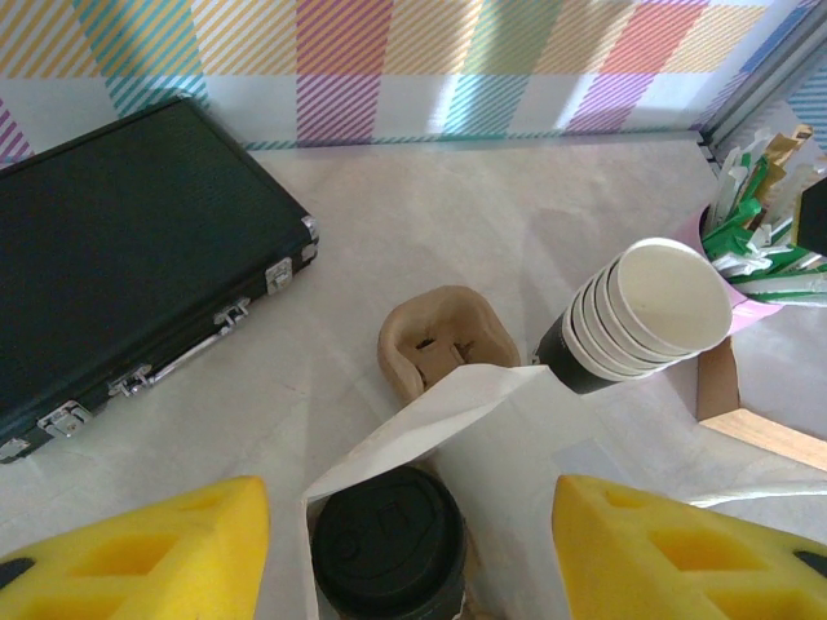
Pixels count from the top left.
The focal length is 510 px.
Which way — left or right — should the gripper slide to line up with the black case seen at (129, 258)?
left

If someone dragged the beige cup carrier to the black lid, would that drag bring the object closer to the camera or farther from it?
closer

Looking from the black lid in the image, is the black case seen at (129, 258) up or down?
up

